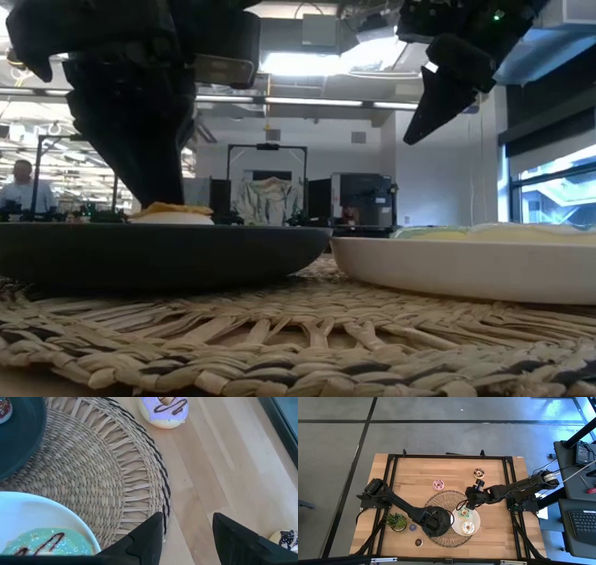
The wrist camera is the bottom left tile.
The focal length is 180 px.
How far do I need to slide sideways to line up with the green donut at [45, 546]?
Left: 130 millimetres.
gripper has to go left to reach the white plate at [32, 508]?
Yep.
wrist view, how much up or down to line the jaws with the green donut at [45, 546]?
Down: 49 millimetres.
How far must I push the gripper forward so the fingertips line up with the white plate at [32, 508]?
78 millimetres.
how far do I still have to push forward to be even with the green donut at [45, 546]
41 millimetres.
